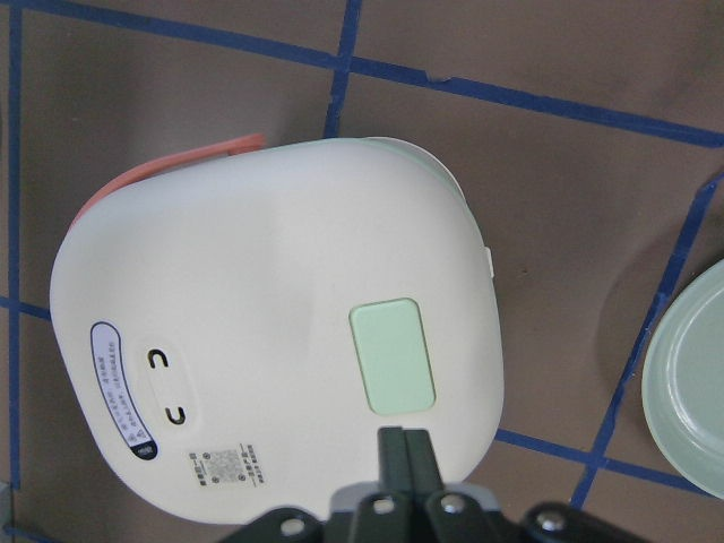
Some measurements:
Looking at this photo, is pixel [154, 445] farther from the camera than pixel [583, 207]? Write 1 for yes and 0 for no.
0
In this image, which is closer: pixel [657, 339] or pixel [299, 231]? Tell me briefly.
Checking pixel [657, 339] against pixel [299, 231], the one with less depth is pixel [299, 231].
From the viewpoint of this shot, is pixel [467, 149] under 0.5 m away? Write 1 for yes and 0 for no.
1
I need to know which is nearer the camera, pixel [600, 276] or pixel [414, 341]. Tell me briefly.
Looking at pixel [600, 276] and pixel [414, 341], the camera sits closer to pixel [414, 341].
